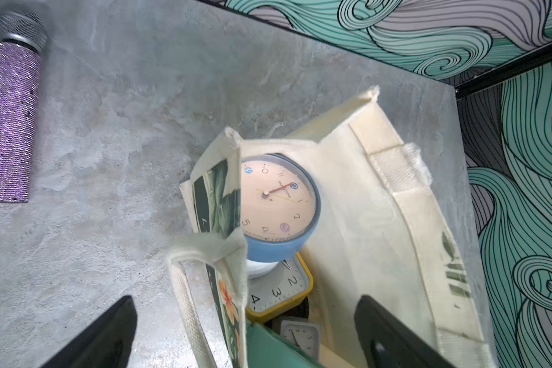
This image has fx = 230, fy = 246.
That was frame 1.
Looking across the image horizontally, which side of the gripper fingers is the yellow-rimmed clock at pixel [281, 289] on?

Right.

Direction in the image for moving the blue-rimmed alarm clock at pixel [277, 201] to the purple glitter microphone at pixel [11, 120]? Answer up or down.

Up.

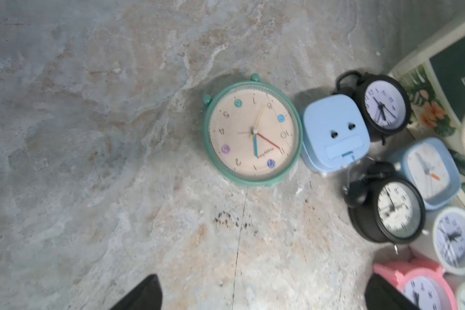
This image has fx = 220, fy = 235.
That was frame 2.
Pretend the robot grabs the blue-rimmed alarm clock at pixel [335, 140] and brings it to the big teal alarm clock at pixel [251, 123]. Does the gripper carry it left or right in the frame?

Left.

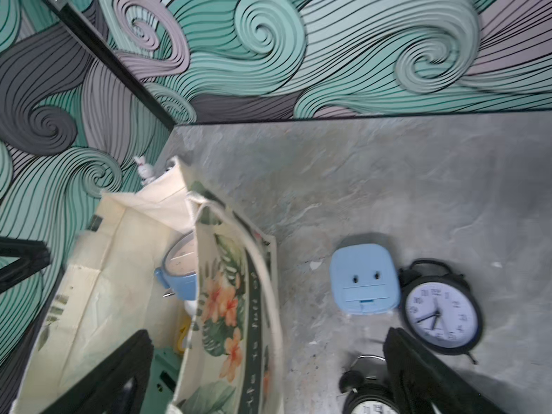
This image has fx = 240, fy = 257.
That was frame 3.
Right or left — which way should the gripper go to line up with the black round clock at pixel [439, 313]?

Right.

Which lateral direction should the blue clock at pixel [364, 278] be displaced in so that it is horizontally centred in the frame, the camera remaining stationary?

Left.

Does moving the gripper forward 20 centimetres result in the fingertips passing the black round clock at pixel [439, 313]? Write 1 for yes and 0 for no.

1

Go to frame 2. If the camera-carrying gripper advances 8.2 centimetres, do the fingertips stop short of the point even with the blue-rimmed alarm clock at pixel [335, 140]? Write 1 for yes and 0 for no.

1

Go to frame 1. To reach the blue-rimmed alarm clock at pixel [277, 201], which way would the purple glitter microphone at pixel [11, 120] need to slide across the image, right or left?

Right.

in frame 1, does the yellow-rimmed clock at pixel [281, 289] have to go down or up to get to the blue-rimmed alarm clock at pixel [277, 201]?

Up.

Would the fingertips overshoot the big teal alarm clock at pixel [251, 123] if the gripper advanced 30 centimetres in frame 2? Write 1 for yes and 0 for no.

1

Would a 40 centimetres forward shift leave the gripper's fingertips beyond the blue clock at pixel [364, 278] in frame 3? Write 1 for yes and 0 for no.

1

